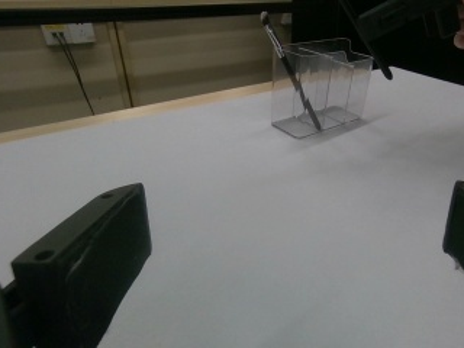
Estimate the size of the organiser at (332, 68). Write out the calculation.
Actual size ≈ 12.1 cm
Opposite edges: (321, 41), (321, 131)
Apparent size = 131 - 41 = 90 px
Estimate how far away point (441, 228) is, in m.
0.26
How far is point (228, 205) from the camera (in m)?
0.28
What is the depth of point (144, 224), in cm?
9.1
